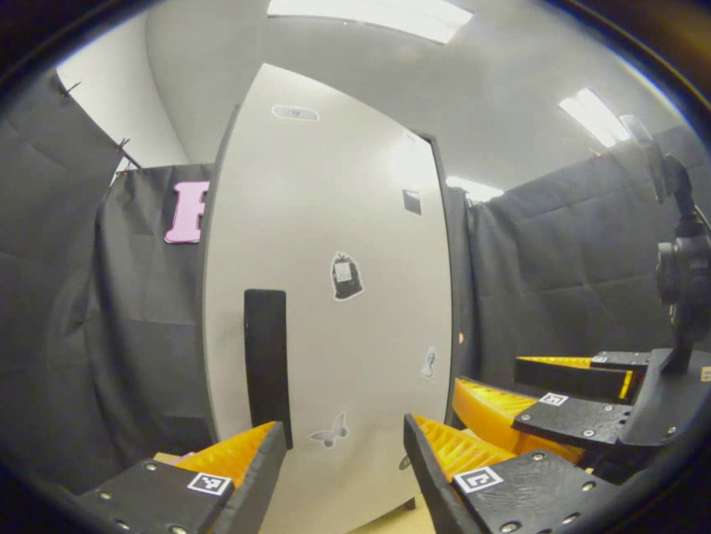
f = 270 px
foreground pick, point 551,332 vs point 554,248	point 551,332
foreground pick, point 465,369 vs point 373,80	point 465,369
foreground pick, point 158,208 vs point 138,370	point 138,370
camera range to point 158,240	861 millimeters
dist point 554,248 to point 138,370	2039 millimeters
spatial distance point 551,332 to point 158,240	1814 millimeters
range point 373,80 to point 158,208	1862 millimeters
